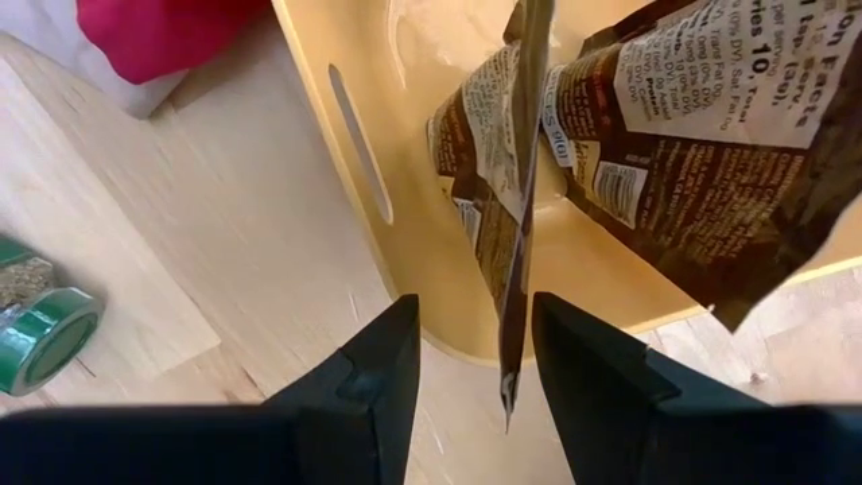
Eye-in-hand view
Query: If you stood beside the camera facing the same way as the lens, which side is the brown foil packet at (702, 115) on, left or right?
Result: right
Query: If the gripper shifted slightly left, as seen from its camera, would its distance to the brown foil packet at (702, 115) become smaller or larger?
Result: larger
